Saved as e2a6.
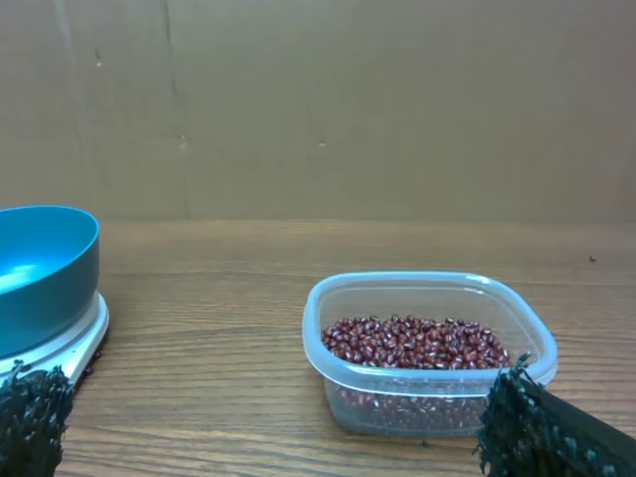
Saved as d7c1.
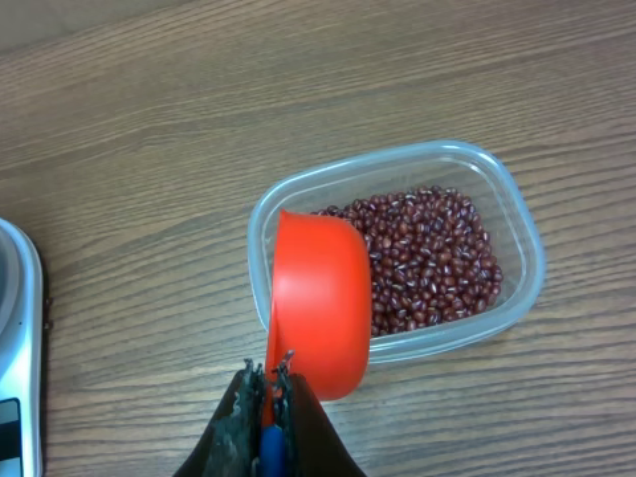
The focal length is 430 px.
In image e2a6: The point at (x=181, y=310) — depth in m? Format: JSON {"answer_m": 0.424}
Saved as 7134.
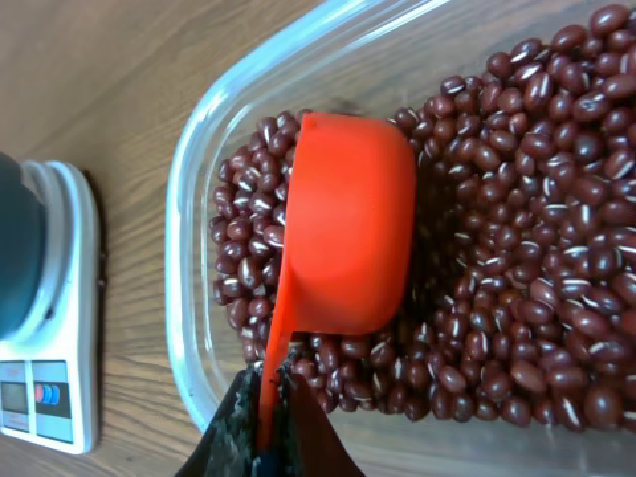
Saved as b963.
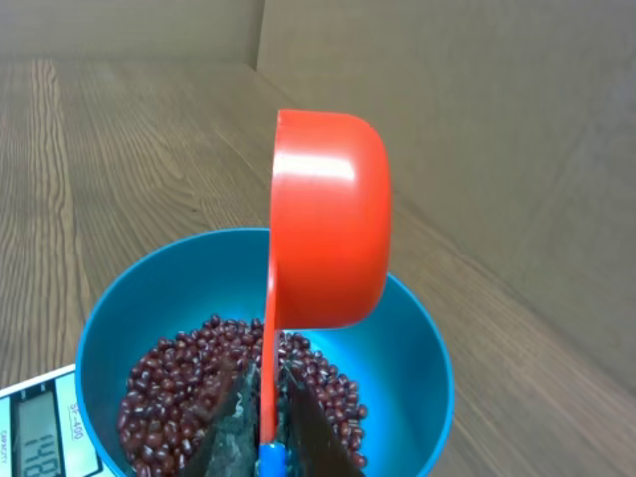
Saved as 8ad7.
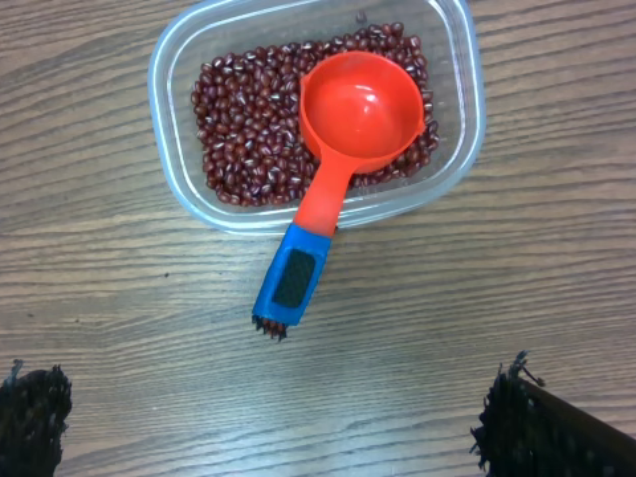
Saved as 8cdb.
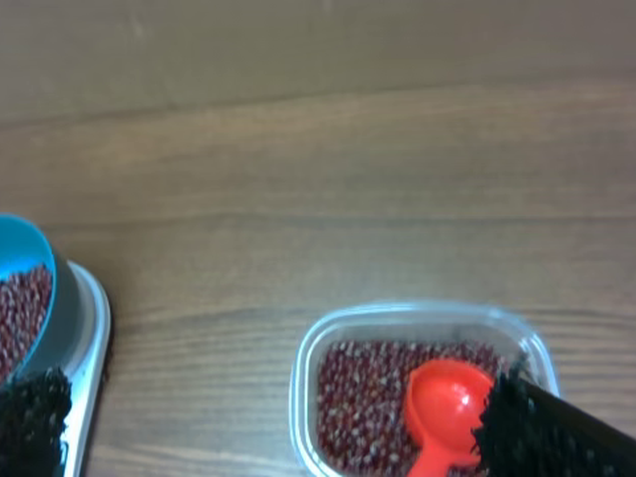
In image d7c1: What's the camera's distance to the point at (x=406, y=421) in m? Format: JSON {"answer_m": 0.281}
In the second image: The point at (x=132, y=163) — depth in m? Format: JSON {"answer_m": 0.373}
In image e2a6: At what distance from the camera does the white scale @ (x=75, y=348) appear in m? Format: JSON {"answer_m": 0.332}
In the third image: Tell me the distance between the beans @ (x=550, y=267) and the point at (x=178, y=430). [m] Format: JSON {"answer_m": 0.209}
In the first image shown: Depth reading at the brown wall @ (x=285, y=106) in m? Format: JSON {"answer_m": 0.561}
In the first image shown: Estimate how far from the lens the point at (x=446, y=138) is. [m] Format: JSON {"answer_m": 0.583}
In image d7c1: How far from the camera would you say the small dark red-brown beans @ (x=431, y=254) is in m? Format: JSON {"answer_m": 0.273}
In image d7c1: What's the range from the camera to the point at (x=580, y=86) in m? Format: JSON {"answer_m": 0.360}
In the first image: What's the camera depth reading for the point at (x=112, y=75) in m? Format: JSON {"answer_m": 0.537}
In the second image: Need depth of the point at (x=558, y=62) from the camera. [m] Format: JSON {"answer_m": 0.370}
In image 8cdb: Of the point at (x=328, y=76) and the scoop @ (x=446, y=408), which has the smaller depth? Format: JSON {"answer": "scoop @ (x=446, y=408)"}
